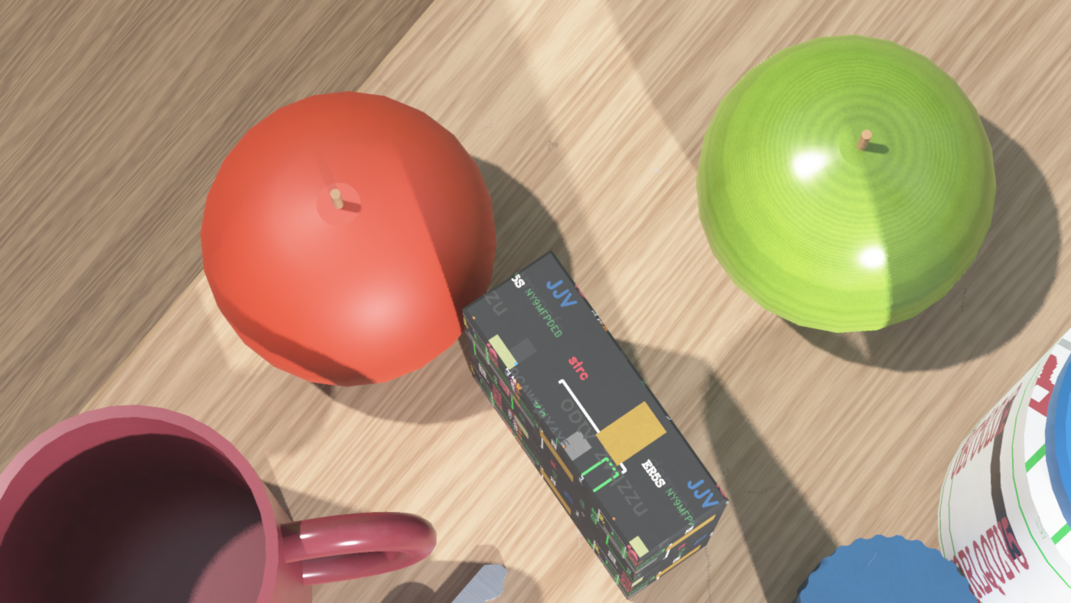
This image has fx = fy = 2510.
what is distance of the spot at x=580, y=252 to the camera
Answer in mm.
707 mm
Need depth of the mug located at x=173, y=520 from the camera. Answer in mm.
687 mm
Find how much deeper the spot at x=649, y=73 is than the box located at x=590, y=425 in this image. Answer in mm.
112 mm
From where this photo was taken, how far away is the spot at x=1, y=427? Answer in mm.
1316 mm
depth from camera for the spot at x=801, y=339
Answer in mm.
701 mm
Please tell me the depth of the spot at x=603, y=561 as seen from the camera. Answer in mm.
678 mm
